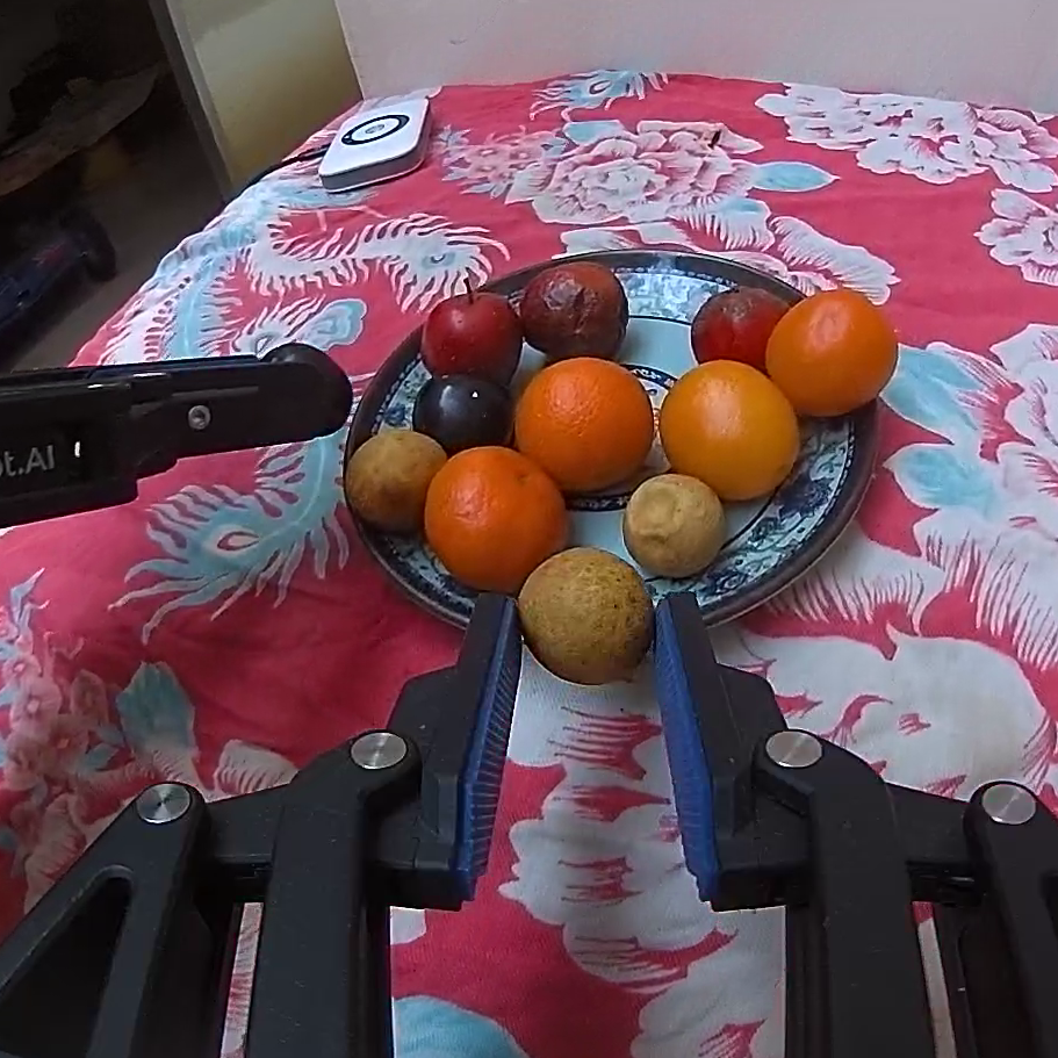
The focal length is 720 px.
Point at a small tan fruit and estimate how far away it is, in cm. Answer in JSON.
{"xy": [585, 612], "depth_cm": 11.3}
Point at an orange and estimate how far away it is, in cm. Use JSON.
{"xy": [727, 423], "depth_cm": 16.4}
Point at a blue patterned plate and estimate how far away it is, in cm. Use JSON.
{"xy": [778, 533], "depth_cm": 16.6}
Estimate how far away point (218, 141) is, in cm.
129.7
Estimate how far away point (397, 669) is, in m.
0.163
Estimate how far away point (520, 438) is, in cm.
18.0
